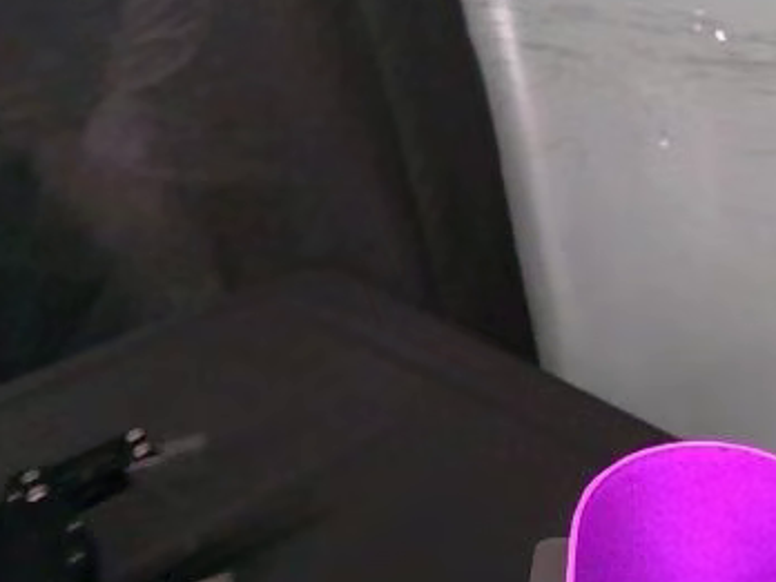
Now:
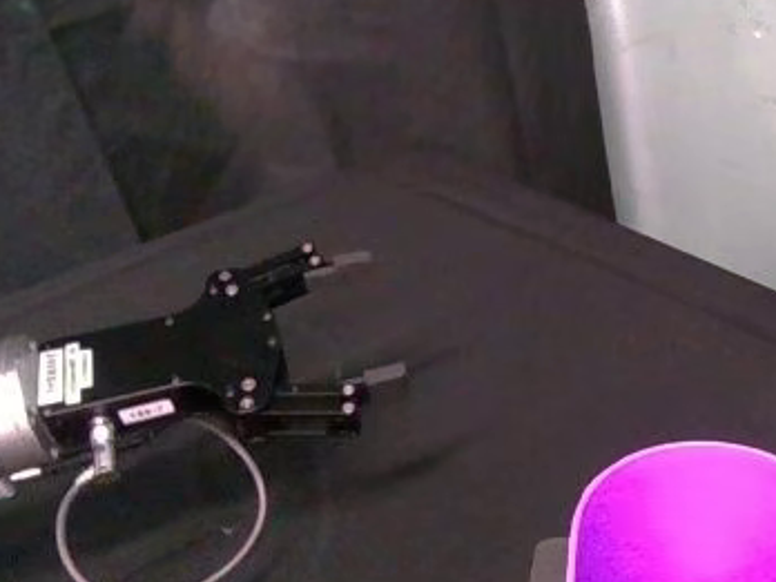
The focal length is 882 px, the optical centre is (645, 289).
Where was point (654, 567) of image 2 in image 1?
moved
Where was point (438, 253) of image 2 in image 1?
[318, 392]
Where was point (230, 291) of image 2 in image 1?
[35, 494]
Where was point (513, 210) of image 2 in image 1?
[404, 340]
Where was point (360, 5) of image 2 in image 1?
[246, 123]
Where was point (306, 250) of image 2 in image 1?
[132, 438]
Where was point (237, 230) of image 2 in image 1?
[106, 366]
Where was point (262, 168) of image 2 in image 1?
[140, 294]
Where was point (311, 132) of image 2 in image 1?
[194, 255]
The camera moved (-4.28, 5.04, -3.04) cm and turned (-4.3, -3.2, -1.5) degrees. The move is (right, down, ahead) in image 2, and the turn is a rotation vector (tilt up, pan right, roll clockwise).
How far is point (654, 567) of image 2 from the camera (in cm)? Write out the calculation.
Same point in image 1: it moved, so can't triangulate
Depth ≈ 17.0 cm
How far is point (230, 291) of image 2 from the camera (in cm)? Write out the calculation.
Same point in image 1: (35, 494)
Lens distortion: too large to triangulate
Depth ≈ 41.9 cm
